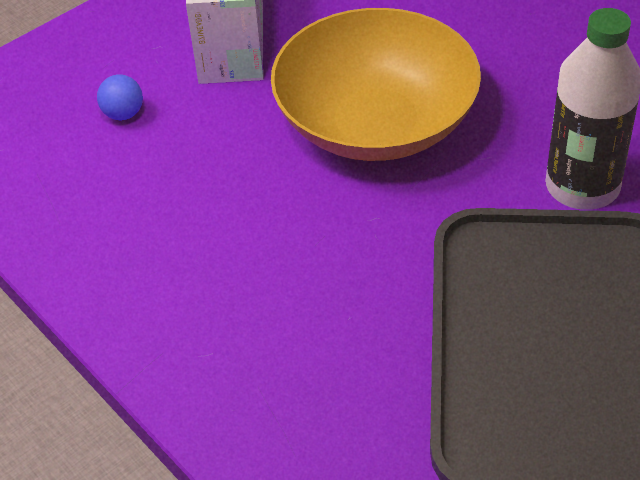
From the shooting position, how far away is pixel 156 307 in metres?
0.955

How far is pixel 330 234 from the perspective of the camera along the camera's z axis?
3.267 ft

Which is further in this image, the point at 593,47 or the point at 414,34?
the point at 414,34

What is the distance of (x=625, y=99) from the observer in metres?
0.915

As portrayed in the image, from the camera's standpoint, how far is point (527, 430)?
0.864m

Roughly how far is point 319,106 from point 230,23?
0.345 ft

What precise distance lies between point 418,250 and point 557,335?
0.133 meters

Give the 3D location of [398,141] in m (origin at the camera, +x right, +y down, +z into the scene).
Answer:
(0.067, -0.084, 1.056)

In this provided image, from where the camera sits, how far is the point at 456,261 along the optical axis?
96.7 cm

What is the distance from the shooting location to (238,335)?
3.062 ft

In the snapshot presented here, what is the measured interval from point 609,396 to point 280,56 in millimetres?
404

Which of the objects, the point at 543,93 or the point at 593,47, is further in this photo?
the point at 543,93

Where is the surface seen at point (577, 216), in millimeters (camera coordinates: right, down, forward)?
(204, -19, 980)

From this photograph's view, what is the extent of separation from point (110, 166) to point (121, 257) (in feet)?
0.344

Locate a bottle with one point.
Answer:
(594, 115)

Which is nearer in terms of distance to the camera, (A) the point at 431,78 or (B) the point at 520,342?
(B) the point at 520,342

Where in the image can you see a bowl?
[375,82]

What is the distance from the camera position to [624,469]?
2.756ft

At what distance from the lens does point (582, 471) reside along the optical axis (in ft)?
2.757
